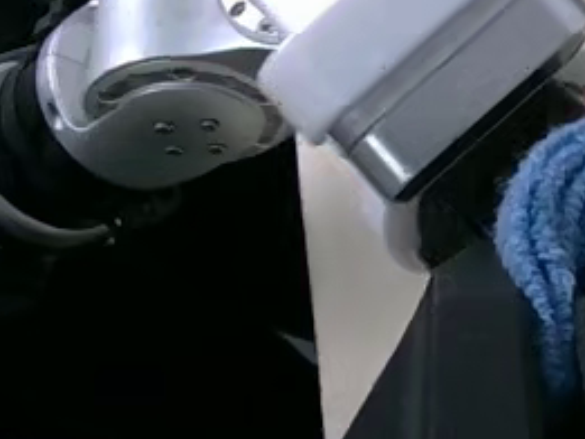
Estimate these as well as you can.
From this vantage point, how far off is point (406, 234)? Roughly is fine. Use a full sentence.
From where the picture was taken, point (406, 234) is about 19 centimetres away.
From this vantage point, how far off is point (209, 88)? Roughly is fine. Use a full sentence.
From where the picture was taken, point (209, 88) is about 24 centimetres away.
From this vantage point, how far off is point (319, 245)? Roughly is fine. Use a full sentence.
From where the picture was taken, point (319, 245) is about 33 centimetres away.
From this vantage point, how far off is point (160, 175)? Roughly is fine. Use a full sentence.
From where the picture was taken, point (160, 175) is about 28 centimetres away.
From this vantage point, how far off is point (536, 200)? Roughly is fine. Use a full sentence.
From where the picture was taken, point (536, 200) is about 8 centimetres away.
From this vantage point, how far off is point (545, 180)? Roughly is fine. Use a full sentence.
From where the picture was taken, point (545, 180) is about 8 centimetres away.
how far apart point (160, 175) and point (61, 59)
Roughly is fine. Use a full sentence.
The distance separating point (160, 175) and point (61, 59) is roughly 5 centimetres.
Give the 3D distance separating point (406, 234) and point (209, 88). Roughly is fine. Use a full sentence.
Point (406, 234) and point (209, 88) are 8 centimetres apart.
